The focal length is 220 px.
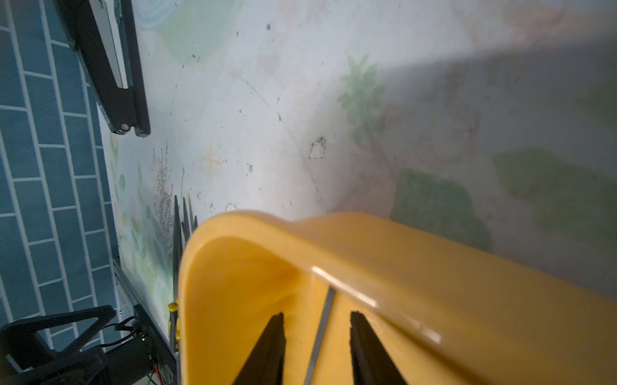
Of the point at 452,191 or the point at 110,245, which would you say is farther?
the point at 110,245

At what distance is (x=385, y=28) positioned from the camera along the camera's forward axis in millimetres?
87

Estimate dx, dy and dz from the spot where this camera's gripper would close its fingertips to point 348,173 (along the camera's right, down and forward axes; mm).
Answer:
(18, -62, 10)

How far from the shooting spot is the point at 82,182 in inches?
18.83

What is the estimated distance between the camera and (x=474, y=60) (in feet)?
0.234

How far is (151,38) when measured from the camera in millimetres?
223

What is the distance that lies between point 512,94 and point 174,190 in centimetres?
27.7

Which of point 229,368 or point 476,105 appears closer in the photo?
point 476,105

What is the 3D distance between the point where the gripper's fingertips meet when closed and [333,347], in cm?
3.9

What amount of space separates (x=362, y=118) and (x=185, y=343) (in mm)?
112

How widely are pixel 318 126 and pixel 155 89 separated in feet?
0.736

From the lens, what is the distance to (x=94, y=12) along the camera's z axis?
0.229 m

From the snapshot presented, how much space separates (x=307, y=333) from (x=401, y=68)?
135 millimetres

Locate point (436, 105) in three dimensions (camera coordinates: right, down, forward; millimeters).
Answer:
(46, -32, 79)

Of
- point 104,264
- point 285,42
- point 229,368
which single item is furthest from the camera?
point 104,264

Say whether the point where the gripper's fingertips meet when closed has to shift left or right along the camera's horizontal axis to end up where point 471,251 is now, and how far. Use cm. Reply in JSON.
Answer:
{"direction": "right", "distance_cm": 5.4}

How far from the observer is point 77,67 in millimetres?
446

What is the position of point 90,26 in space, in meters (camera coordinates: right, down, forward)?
(-0.228, -0.167, 0.225)

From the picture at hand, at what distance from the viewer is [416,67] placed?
8.2cm

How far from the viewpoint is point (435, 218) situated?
0.276ft

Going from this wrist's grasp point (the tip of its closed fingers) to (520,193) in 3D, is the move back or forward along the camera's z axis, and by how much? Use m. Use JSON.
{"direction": "back", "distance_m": 0.027}

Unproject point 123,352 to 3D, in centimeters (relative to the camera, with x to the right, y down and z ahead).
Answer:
(-28.7, 22.1, 33.2)

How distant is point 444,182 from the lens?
0.266 ft

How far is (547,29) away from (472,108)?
0.023 meters

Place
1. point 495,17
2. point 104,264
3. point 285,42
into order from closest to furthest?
point 495,17
point 285,42
point 104,264

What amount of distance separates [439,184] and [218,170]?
0.158 metres

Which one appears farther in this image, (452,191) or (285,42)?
(285,42)
